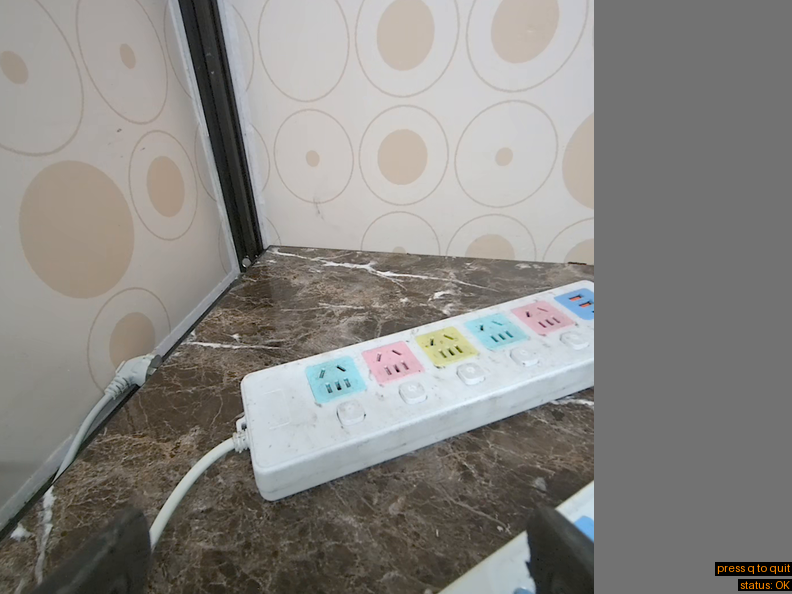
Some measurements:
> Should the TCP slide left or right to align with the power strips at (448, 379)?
right
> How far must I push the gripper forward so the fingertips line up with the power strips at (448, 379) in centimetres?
14.4
